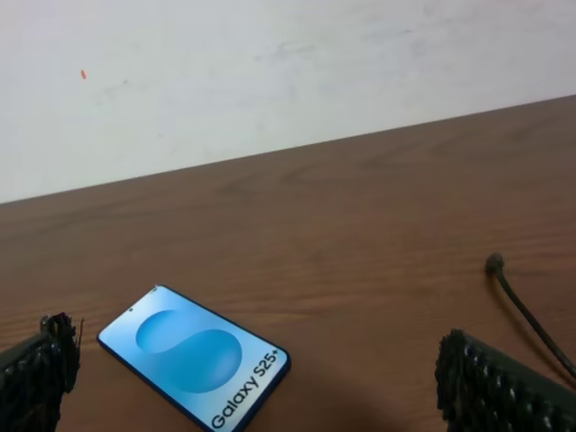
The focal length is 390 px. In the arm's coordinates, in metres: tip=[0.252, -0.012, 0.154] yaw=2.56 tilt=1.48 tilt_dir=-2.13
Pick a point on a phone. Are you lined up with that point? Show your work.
Phone: pixel (214, 367)
Spot straight below the gripper: below the picture
Gap right in the picture ≈ -0.059 m
Gap up in the picture ≈ 0.122 m
Picture right, in the arm's axes = (cos(yaw), sin(yaw)) = (cos(2.56), sin(2.56)) = (-0.836, 0.549)
Picture up, in the arm's axes = (-sin(yaw), cos(yaw)) = (-0.549, -0.836)
Move = gap right · picture right + gap up · picture up = -0.059 · (-0.836, 0.549) + 0.122 · (-0.549, -0.836) = (-0.018, -0.134) m
Target = tip + move = (0.252, -0.012) + (-0.018, -0.134) = (0.234, -0.146) m
Distance to move = √((-0.018)² + (-0.134)²) = 0.135 m
Lined up (within 0.02 m)? 0.135 ≥ 0.02, so no
